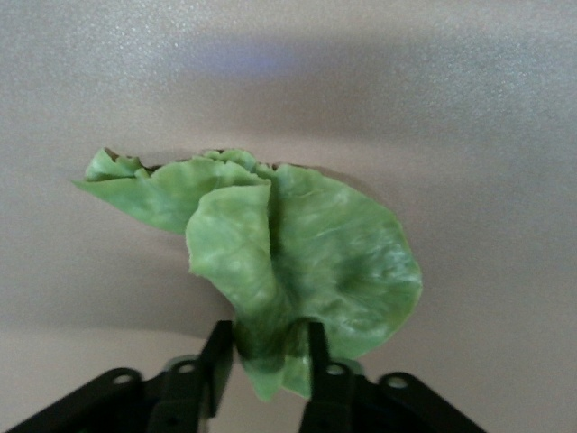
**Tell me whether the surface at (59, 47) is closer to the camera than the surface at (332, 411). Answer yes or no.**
No

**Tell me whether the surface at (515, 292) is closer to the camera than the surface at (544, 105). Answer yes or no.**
No

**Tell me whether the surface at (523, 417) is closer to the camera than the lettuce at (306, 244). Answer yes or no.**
No

